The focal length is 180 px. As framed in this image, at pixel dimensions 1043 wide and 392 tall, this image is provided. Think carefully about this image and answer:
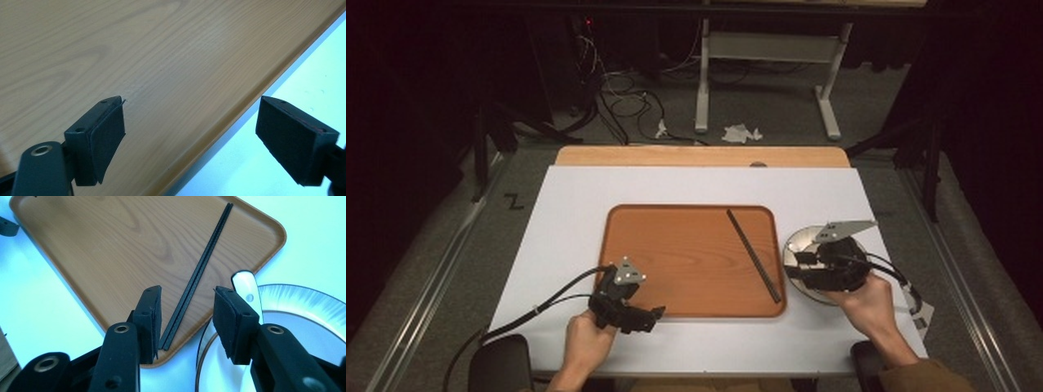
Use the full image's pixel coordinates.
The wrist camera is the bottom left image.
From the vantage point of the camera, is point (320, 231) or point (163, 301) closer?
point (163, 301)

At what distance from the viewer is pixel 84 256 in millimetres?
255

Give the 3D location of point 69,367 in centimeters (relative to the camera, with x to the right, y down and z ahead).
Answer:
(-3.4, 2.4, 5.7)

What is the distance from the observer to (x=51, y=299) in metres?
0.230

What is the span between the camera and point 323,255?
23.3 centimetres

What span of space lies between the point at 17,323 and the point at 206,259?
0.828ft

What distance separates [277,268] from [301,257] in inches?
1.50

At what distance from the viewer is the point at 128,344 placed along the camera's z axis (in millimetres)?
62

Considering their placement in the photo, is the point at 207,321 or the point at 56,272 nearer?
the point at 207,321

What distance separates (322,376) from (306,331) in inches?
4.13

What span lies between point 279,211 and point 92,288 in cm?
29.4

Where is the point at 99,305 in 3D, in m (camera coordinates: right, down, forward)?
(-0.092, 0.014, 0.223)

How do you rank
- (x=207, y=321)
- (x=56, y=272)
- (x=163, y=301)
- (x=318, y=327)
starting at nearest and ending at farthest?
(x=318, y=327)
(x=207, y=321)
(x=163, y=301)
(x=56, y=272)

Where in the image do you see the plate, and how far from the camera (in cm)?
(302, 302), 19.0 cm

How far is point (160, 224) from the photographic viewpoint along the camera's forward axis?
0.268 meters

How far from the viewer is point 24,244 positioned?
27.1 centimetres

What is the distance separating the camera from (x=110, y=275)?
239 millimetres

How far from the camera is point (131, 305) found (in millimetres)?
219
